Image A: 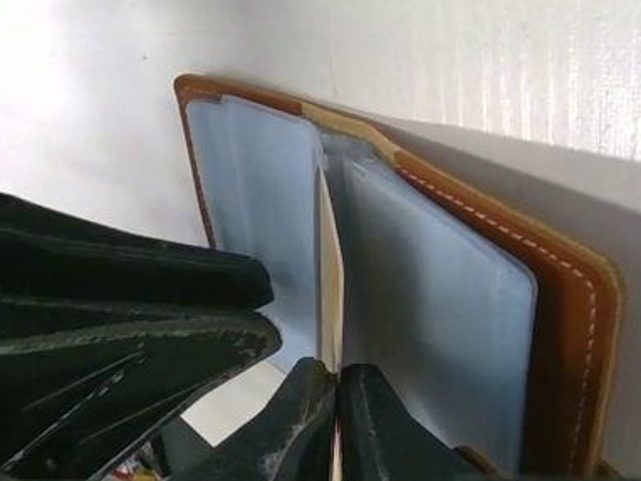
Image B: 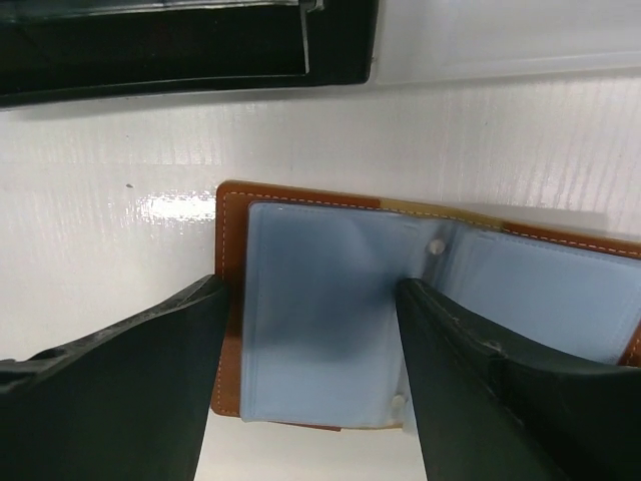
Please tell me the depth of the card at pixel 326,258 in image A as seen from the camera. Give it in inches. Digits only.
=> 6.2
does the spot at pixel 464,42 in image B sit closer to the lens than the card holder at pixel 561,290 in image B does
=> yes
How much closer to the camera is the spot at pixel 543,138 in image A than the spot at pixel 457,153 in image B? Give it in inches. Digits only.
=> 0.8
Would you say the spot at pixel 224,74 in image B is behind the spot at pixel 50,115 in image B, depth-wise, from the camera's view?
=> no
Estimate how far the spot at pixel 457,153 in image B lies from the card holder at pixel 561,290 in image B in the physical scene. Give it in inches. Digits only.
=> 2.5
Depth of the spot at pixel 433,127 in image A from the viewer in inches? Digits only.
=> 5.4
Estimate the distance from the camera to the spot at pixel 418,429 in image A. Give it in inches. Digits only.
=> 3.7
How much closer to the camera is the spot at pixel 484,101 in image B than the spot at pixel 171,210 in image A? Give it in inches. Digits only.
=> 5.7
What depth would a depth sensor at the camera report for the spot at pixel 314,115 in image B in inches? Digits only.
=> 5.2
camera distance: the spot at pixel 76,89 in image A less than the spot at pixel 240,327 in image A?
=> no
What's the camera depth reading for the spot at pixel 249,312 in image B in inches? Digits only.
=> 6.0
